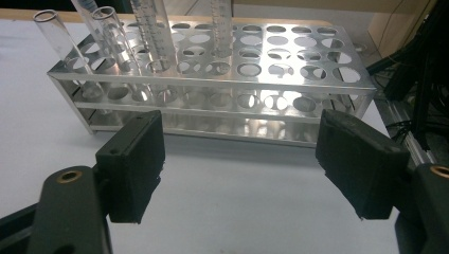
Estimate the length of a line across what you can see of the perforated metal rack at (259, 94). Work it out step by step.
Actual span ≈ 23.9 cm
Edges: (49, 72), (373, 89)
Apparent span = √((373 − 49)² + (89 − 72)²) = 324 px
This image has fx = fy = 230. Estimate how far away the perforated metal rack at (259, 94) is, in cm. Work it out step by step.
Distance = focal length × actual span ÷ apparent span = 230 × 23.9 ÷ 324 = 17.0 cm
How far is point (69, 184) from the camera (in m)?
0.06
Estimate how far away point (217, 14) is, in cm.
18.2
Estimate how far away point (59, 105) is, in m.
0.26
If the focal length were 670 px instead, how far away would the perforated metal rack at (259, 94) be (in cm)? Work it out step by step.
Distance = focal length × actual span ÷ apparent span = 670 × 23.9 ÷ 324 = 49.4 cm
